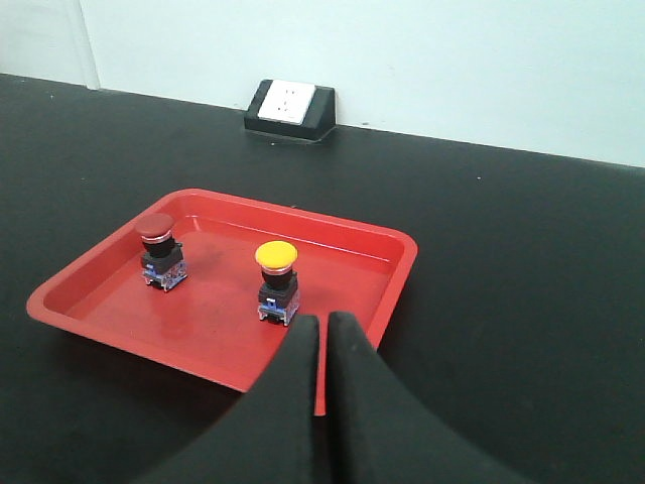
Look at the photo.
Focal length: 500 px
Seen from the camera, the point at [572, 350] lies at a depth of 460 mm.
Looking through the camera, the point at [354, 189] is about 721 mm away.
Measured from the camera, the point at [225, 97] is 1004 mm away.
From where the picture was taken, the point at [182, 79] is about 1023 mm away.
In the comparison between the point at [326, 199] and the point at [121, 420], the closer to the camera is the point at [121, 420].
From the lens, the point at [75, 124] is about 938 mm away.
